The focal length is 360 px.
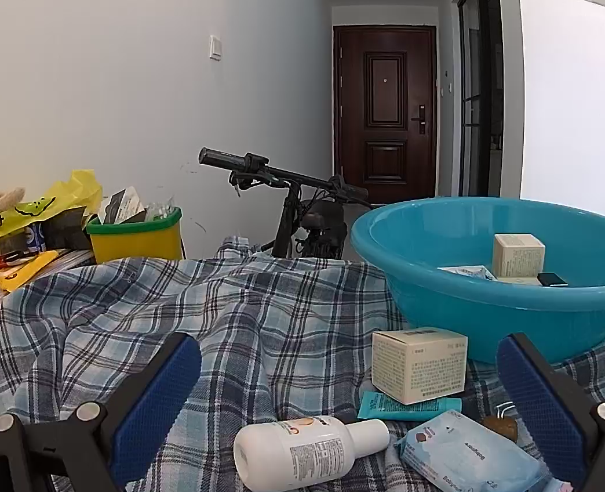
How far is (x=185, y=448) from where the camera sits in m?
0.18

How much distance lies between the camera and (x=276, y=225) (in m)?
2.19

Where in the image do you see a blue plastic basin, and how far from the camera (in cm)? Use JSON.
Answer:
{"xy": [511, 304], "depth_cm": 18.8}

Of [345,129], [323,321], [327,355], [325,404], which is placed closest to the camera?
[325,404]

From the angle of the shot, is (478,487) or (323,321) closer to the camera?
(478,487)

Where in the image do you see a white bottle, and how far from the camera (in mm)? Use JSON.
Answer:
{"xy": [307, 449], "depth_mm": 157}

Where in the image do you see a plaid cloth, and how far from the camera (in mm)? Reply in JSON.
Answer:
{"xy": [130, 315], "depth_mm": 374}

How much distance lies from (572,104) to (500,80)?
0.83m

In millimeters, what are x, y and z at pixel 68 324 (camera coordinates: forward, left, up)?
(315, 253, -85)

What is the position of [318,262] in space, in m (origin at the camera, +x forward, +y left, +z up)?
(0.511, -0.023, -0.024)

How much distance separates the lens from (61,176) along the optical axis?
2.102 feet

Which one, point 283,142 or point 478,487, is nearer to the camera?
point 478,487

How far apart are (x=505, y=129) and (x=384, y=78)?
8.639 feet

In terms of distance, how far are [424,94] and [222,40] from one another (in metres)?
3.09

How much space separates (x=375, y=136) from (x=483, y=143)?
6.242ft

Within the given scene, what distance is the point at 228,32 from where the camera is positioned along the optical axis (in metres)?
1.30

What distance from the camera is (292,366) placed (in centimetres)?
29.5

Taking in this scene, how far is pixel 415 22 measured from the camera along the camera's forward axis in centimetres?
341.6

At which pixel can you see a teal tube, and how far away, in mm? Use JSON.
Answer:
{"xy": [408, 405], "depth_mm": 217}

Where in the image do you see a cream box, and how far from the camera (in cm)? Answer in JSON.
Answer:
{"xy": [420, 365], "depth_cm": 21.2}

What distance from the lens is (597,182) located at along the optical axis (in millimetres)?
1214

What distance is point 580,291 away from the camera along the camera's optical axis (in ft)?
0.56

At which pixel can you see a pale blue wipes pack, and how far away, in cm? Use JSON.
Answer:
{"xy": [472, 457], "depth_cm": 15.6}
